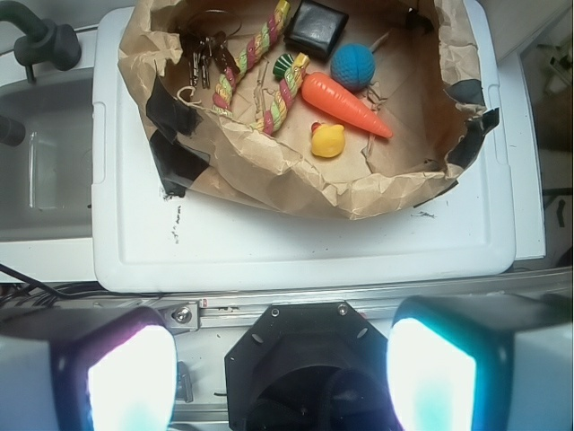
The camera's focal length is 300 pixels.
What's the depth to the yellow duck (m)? 0.271m
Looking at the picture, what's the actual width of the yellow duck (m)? 0.031m
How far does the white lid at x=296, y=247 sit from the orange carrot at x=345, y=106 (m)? 0.138m
